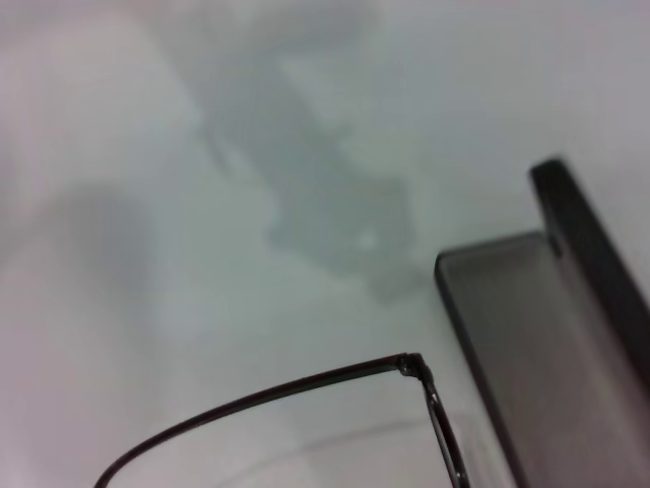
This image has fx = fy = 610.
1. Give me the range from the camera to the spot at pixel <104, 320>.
Approx. 310 mm
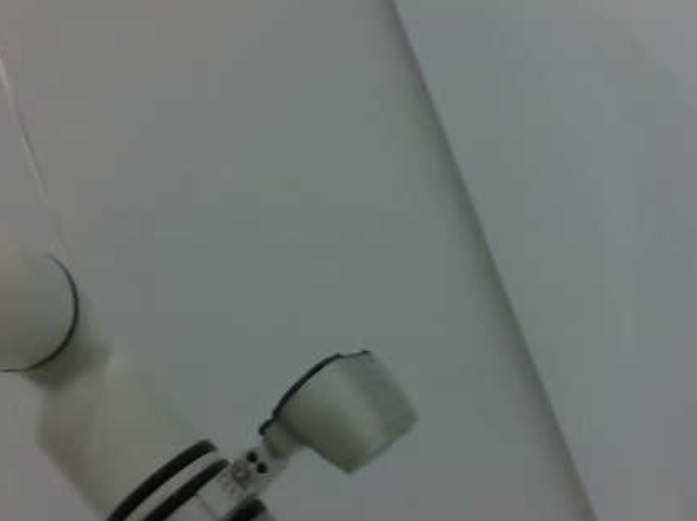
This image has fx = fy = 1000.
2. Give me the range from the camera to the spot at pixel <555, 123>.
Approx. 857 mm
